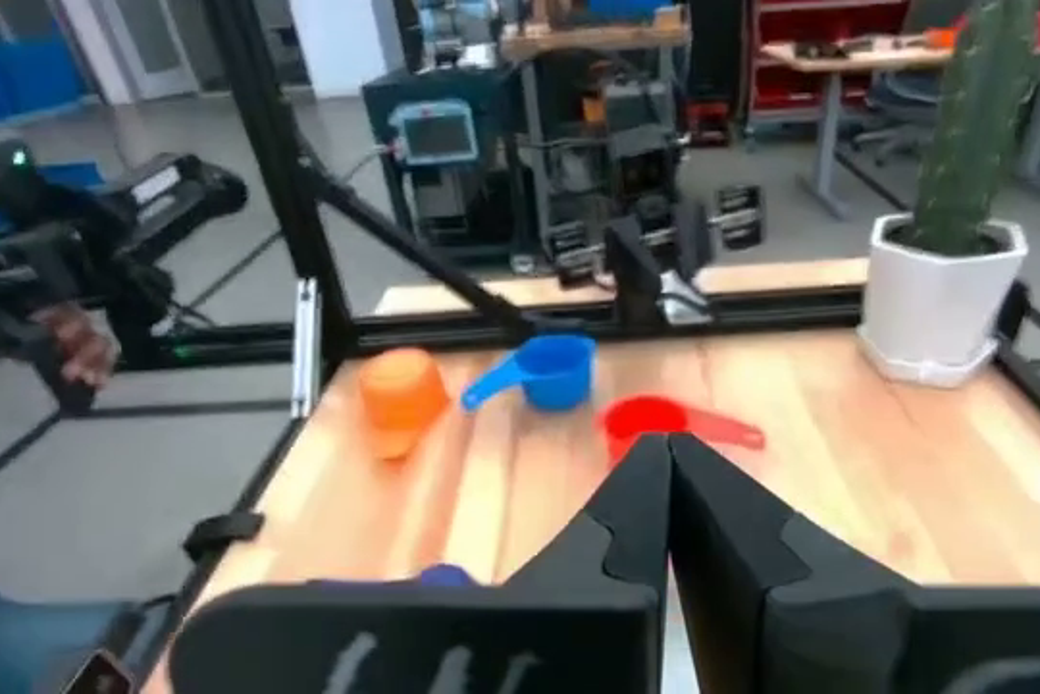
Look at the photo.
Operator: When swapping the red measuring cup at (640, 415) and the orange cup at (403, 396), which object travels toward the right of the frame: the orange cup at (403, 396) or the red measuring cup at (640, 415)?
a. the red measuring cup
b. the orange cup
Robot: b. the orange cup
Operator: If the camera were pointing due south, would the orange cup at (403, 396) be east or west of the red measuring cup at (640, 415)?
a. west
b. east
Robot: b. east
